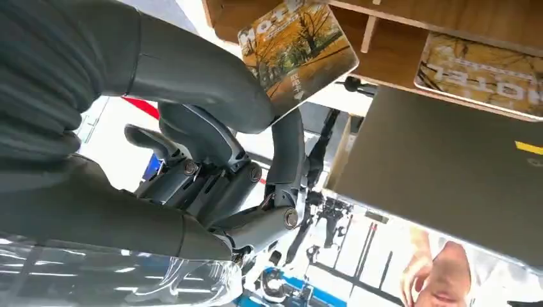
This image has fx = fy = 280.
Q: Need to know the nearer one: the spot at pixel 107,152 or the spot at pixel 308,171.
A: Comparing how far the spot at pixel 107,152 and the spot at pixel 308,171 are from the camera, the nearer is the spot at pixel 308,171.
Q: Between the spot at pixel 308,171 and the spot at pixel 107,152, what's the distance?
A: Between the spot at pixel 308,171 and the spot at pixel 107,152, the distance is 7.9 feet.
